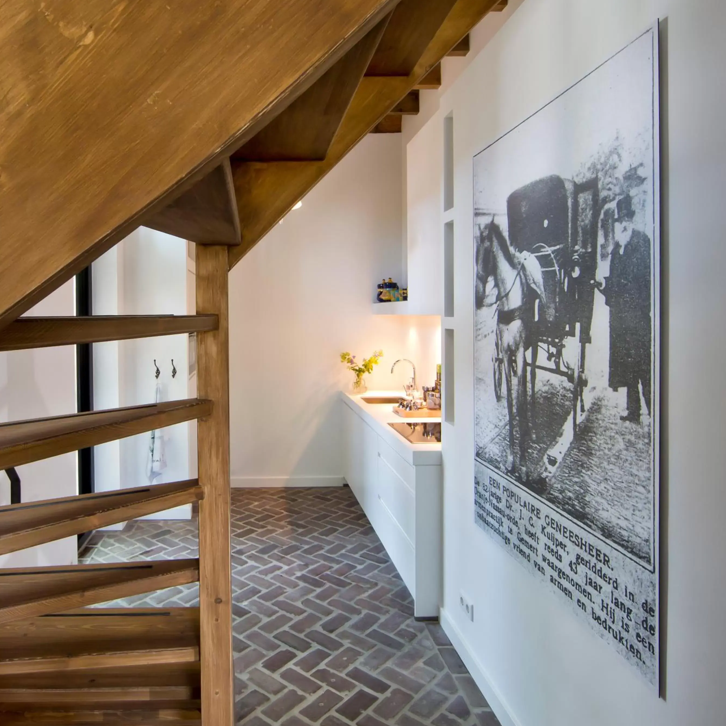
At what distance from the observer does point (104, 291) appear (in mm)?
4840

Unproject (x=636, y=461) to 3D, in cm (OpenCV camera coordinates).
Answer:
(68, 25, 155)

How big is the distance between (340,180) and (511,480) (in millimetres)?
4603

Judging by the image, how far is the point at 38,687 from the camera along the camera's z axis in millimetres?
1904

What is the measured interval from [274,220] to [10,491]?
197 cm

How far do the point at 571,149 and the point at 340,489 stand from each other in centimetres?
484

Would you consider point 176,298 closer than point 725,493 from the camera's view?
No

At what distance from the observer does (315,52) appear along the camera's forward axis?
0.62 metres

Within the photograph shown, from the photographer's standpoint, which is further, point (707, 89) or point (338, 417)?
point (338, 417)

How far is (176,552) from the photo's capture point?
4.38 metres

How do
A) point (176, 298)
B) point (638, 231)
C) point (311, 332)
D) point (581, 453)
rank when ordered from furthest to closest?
point (311, 332) → point (176, 298) → point (581, 453) → point (638, 231)

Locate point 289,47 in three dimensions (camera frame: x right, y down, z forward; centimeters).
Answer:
(-7, -32, 62)

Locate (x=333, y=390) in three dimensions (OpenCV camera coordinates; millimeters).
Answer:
(-306, 284, 6334)

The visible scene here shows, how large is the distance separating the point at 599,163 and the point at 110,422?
142cm

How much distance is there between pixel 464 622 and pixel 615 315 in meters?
1.89

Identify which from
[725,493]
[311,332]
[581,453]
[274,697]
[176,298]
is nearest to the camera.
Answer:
[725,493]

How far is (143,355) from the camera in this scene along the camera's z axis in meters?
5.06

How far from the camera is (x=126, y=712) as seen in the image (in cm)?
212

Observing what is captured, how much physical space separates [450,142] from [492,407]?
5.04ft

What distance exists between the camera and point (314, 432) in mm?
6322

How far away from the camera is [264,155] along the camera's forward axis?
1.78 metres

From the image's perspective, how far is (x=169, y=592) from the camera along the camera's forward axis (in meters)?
3.68
